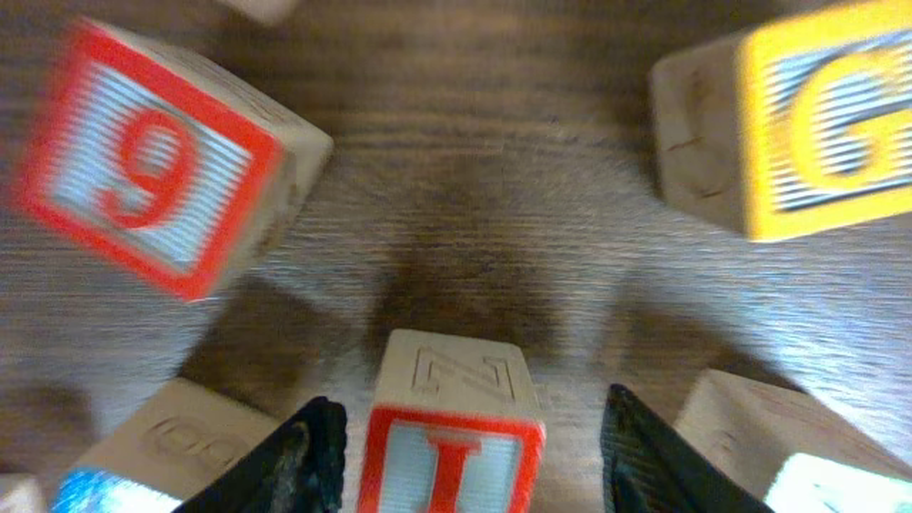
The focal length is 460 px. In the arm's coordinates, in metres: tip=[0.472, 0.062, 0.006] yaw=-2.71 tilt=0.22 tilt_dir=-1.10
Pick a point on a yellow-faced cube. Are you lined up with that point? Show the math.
Yellow-faced cube: pixel (784, 100)
Spot straight below the gripper: (451, 420)
Error right in the picture ≈ 0.047 m
Error up in the picture ≈ 0.062 m
Picture right, in the arm's axes = (cos(yaw), sin(yaw)) = (cos(-2.71), sin(-2.71)) = (-0.908, -0.418)
Picture up, in the arm's axes = (-sin(yaw), cos(yaw)) = (0.418, -0.908)
Move = error right × picture right + error up × picture up = 0.047 × (-0.908, -0.418) + 0.062 × (0.418, -0.908) = (-0.017, -0.076) m
New position = tip + move = (0.472, 0.062) + (-0.017, -0.076) = (0.455, -0.014) m
Length of the move = √((-0.017)² + (-0.076)²) = 0.078 m
Lined up (within 0.02 m)? 0.078 ≥ 0.02, so no
